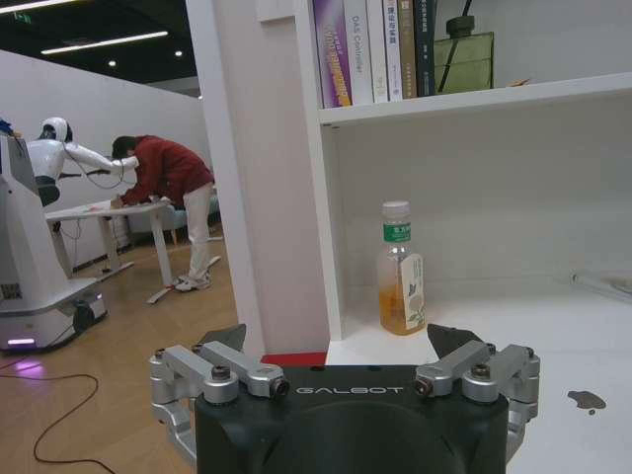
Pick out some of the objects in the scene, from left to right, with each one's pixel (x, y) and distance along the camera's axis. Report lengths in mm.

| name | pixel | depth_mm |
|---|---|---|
| white humanoid robot | [41, 307] | 2301 |
| white table | [101, 210] | 3114 |
| book | [329, 16] | 542 |
| book | [355, 17] | 535 |
| book | [375, 18] | 530 |
| book | [395, 88] | 550 |
| plastic juice bottle | [400, 276] | 576 |
| book | [407, 41] | 531 |
| book | [423, 52] | 532 |
| green glass bottle | [463, 61] | 583 |
| white table | [582, 338] | 542 |

